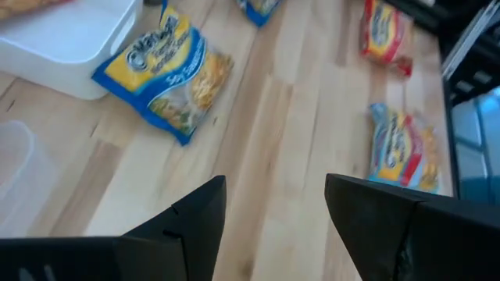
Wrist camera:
### To drop the white plastic bin near x=28, y=172 out of the shot soonest, which way should the camera pan, left or right?
right

### If the blue Maruchan noodle packet near x=167, y=74 were pushed a little toward the left edge of the frame, would it get farther from the centre?
yes

### If an object sitting exactly at the photo's centre swapped places with the blue Maruchan noodle packet near x=167, y=74, which way would the blue Maruchan noodle packet near x=167, y=74 move, right or left?
right

### Is the white plastic bin near x=28, y=172's pixel x-coordinate greater than half the image width?
no

